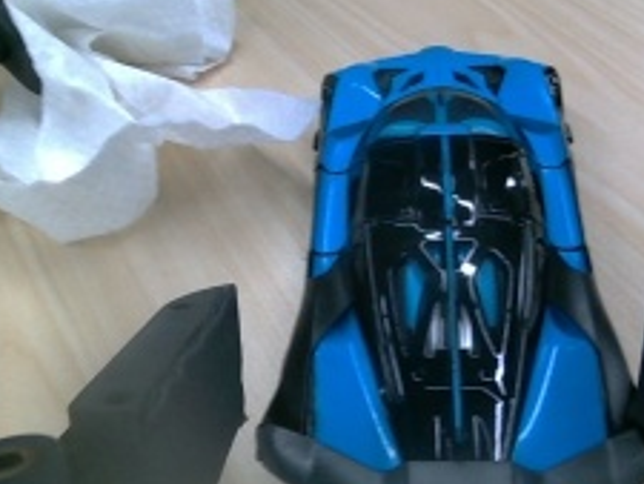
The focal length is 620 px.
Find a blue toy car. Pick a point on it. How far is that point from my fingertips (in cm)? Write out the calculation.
Where the fingertips would meet: at (437, 321), depth ≈ 11.2 cm
Blue toy car: at (445, 428), depth ≈ 11.1 cm
Forward = object depth - fingertip depth = 11.1 - 11.2 = -0.1 cm
Right of the fingertips ≈ 0.1 cm
Down from the fingertips ≈ 1.9 cm
Distance = √(forward² + right² + down²) = √((-0.1)² + 0.1² + 1.9²) = 1.9 cm
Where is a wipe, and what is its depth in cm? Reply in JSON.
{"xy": [124, 35], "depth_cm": 19.9}
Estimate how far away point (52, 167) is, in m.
0.17
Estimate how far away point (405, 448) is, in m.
0.11
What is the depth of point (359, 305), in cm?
12.7
